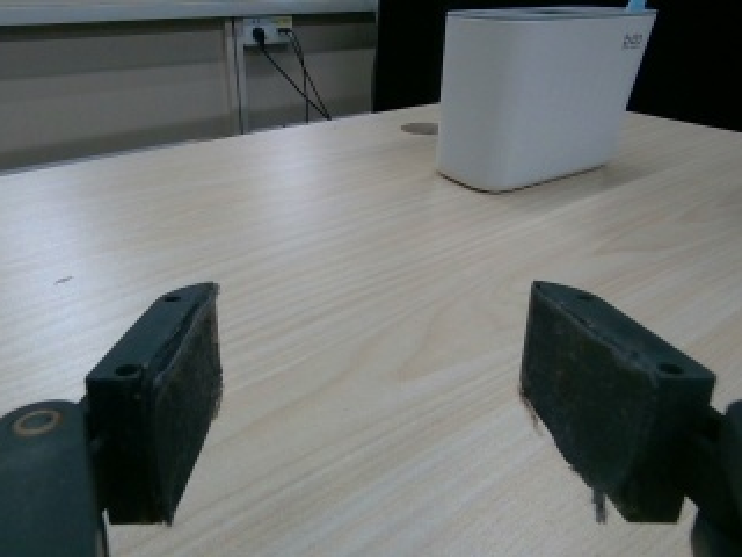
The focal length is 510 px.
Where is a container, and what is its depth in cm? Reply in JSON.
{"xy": [541, 93], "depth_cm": 32.1}
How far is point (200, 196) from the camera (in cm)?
35.0
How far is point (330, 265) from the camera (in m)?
0.267
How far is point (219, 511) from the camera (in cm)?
14.4
